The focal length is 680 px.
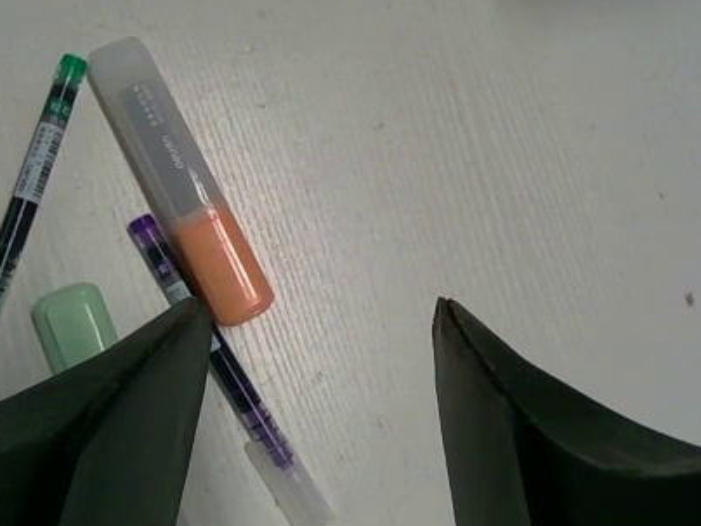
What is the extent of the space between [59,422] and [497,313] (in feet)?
0.826

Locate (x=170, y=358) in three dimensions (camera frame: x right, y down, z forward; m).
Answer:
(-0.031, 0.017, 0.119)

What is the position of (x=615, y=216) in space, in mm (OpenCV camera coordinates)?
(133, -24, 341)

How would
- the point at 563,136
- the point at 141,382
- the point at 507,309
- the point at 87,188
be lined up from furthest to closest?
the point at 563,136, the point at 507,309, the point at 87,188, the point at 141,382

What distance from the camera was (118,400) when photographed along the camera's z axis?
0.093 meters

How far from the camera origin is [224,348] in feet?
0.862

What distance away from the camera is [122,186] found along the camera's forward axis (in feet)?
0.861

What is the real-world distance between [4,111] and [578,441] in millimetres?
246

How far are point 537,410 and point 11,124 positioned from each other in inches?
9.21

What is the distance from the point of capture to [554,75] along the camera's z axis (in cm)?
33.8

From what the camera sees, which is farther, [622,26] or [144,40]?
[622,26]

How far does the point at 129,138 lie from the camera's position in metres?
0.256

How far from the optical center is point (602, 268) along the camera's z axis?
1.098 ft

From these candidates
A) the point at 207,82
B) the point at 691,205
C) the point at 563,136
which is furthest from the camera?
the point at 691,205

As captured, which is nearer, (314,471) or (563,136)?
(314,471)

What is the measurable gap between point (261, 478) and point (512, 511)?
201 mm

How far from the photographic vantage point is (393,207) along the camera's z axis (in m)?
0.300

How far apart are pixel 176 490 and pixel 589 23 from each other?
0.320 m

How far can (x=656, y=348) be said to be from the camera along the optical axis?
0.341 m

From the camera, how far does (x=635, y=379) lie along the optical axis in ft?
1.098

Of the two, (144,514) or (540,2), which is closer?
(144,514)

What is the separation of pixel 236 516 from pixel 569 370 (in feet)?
0.542

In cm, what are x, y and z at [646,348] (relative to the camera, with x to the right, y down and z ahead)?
(14.7, 4.2, 33.9)
